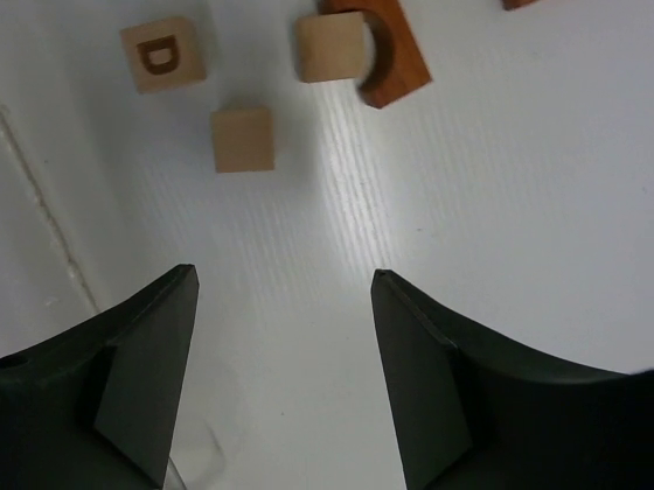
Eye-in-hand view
Direction in the image for moving the tan block located at 161,49 to the tan cube located at 242,131? Select up or down.
A) up
B) down
Answer:
B)
To align with the stationary gripper, must the tan block located at 161,49 move right?
A) No
B) Yes
Answer:
B)
The tan cube located at 242,131 fixed: must the gripper move left to align with it?
A) No
B) Yes
Answer:
B)
